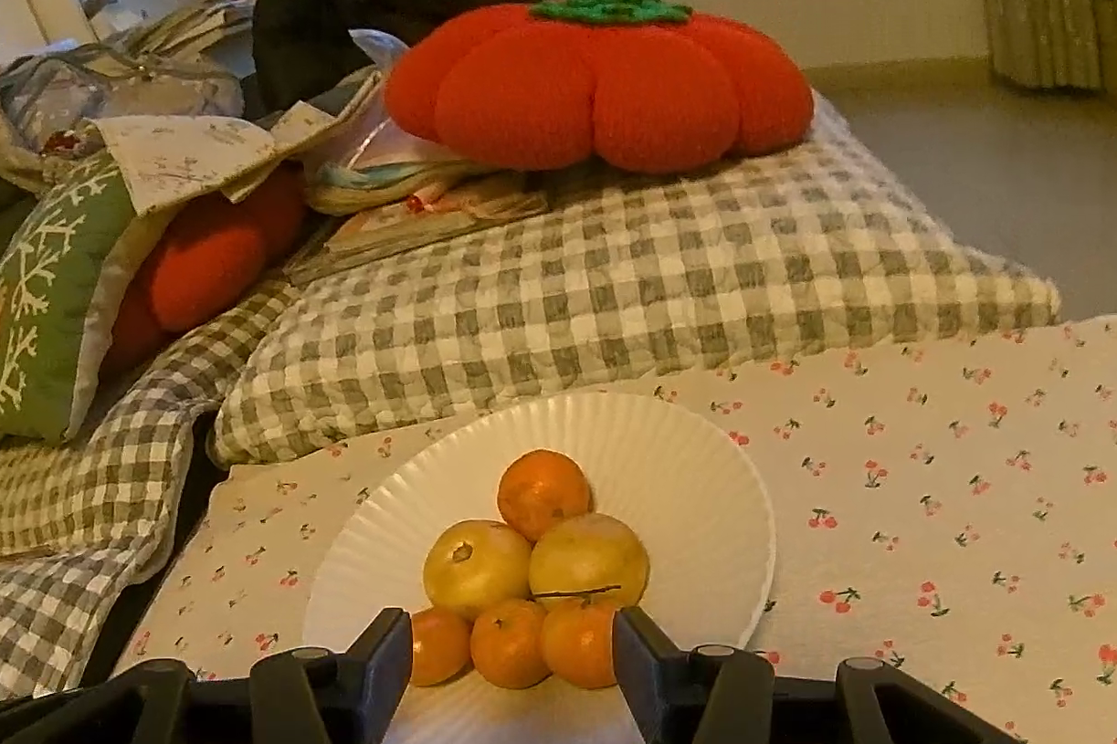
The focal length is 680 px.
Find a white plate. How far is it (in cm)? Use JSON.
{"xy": [658, 465], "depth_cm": 31.3}
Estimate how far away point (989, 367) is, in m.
0.312
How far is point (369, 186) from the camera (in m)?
0.618
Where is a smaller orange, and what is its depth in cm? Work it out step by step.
Location: (506, 633)
Opposite edges: (506, 601), (511, 688)
Size in the image = √((511 - 506)² + (688 - 601)²) = 87 px
Actual size ≈ 3.5 cm
Distance from the camera = focal length · actual size / size in the image = 680 · 3.5 / 87 = 27.4 cm
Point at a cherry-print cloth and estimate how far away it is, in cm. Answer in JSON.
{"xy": [1014, 518], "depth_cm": 25.1}
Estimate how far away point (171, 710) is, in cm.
7.4
